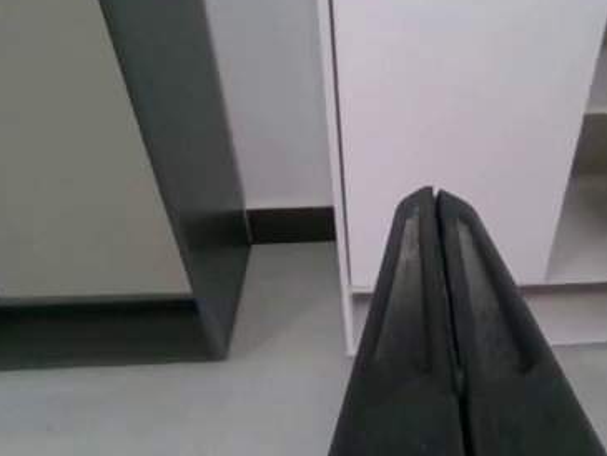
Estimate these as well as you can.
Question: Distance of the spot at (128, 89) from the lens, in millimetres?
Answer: 532 mm

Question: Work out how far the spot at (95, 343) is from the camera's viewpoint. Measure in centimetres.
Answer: 79.3 cm

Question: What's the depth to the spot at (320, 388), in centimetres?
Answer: 70.7 cm

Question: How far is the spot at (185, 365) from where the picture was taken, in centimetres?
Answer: 76.9 cm

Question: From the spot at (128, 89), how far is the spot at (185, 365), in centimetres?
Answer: 39.4 cm

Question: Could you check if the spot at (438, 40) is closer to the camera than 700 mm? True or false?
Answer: true

